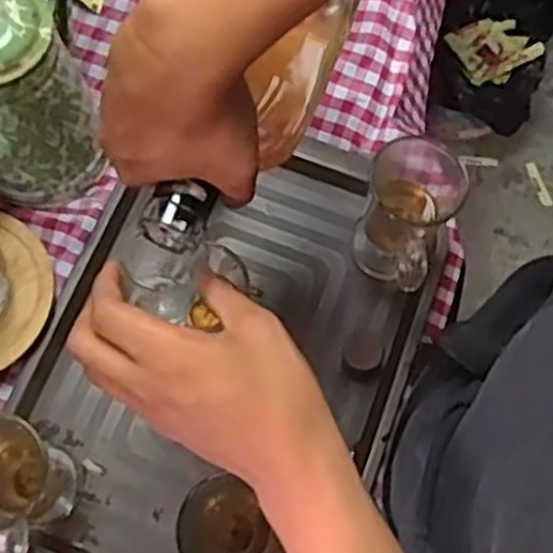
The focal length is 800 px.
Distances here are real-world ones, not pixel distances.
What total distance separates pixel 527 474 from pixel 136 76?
9.56 inches

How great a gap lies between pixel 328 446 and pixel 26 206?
451 millimetres

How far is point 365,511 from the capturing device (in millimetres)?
383

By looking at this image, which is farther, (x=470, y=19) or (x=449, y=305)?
(x=470, y=19)

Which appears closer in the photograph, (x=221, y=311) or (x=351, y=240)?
(x=221, y=311)

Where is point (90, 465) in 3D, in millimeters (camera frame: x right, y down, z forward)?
(-156, 158, 676)

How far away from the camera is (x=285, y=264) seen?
28.73 inches

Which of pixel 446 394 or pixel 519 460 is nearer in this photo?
pixel 519 460

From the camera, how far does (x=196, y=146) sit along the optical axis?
38.0 cm

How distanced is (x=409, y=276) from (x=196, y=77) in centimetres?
33.4

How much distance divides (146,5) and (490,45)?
1.164 m

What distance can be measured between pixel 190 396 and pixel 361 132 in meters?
0.440

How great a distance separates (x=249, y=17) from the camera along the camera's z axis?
0.332 metres

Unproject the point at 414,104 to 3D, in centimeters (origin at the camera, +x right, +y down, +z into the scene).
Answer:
(14.3, -17.8, 82.7)

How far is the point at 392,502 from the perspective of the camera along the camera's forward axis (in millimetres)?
504

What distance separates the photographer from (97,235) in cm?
72.3

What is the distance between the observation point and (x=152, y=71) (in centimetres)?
35.3

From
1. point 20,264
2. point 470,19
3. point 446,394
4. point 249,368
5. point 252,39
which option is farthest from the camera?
point 470,19

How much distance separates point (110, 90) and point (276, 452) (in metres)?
0.191

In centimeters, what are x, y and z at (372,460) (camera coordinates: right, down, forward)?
(7.7, 14.7, 66.2)

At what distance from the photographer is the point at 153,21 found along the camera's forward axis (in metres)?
0.340

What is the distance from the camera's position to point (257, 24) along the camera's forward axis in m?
0.335

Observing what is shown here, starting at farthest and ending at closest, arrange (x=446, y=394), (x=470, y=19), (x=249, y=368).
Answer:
(x=470, y=19) > (x=446, y=394) > (x=249, y=368)
